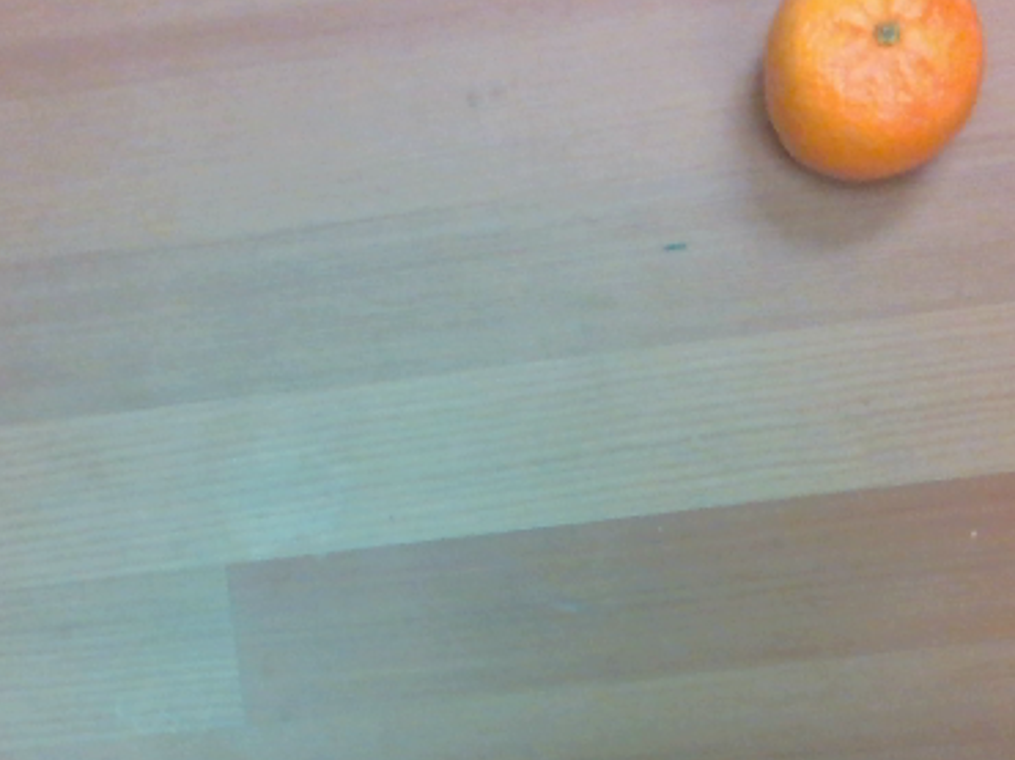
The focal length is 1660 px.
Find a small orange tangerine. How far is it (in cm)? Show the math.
Position in the image: (873, 72)
Edges: (761, 82), (980, 82)
Span in the image = 980 - 761 = 219 px
Actual span ≈ 5.6 cm
Distance = focal length × actual span / span in the image = 1660 × 5.6 / 219 = 42.4 cm
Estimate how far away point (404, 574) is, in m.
0.473
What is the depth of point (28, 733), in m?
0.475
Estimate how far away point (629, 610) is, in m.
0.471
